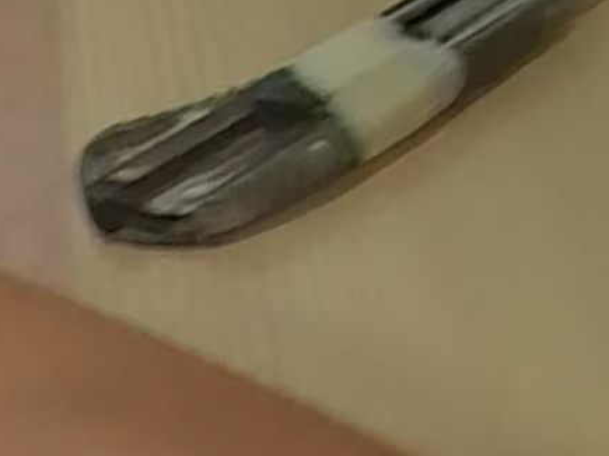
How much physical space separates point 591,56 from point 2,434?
0.177 metres

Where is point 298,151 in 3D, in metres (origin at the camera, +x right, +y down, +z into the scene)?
(-0.001, -0.016, 0.231)

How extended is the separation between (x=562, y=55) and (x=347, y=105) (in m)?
0.062

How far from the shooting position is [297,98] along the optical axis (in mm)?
233

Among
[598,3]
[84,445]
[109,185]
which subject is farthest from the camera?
[598,3]

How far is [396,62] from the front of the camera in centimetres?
23.9

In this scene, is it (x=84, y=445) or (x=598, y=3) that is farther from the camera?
(x=598, y=3)

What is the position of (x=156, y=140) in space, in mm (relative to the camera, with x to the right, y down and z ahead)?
(-33, -19, 235)

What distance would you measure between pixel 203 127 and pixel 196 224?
24 millimetres

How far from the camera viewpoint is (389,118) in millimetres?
239

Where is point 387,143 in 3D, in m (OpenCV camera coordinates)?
(0.018, -0.019, 0.241)

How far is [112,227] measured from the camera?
23.1cm

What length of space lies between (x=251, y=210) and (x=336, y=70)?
3.8cm

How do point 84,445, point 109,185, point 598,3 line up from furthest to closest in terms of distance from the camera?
point 598,3
point 109,185
point 84,445

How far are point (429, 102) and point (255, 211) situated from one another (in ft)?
0.160

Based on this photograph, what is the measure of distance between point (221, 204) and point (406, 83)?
0.050 metres

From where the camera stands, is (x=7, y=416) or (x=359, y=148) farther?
(x=359, y=148)

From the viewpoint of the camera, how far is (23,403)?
0.144 meters

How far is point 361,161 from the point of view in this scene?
23.8 centimetres

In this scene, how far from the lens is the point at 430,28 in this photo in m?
0.253

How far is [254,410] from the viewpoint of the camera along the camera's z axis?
158 mm

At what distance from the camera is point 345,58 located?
0.789 ft

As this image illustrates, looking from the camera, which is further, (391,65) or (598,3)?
(598,3)
